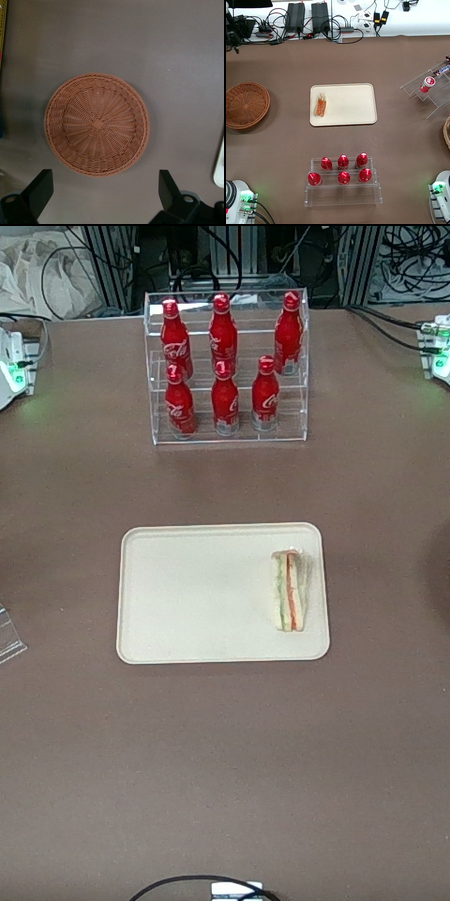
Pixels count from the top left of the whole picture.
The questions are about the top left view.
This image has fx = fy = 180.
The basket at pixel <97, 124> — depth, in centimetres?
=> Its depth is about 54.3 centimetres.
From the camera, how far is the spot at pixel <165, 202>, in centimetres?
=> 12.3 centimetres.
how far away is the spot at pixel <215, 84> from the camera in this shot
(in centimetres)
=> 50.1 centimetres.
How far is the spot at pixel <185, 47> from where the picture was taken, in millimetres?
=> I'd say 495 millimetres.
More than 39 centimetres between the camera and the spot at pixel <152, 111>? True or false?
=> true
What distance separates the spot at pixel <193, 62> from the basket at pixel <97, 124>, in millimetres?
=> Straight line: 328 millimetres.
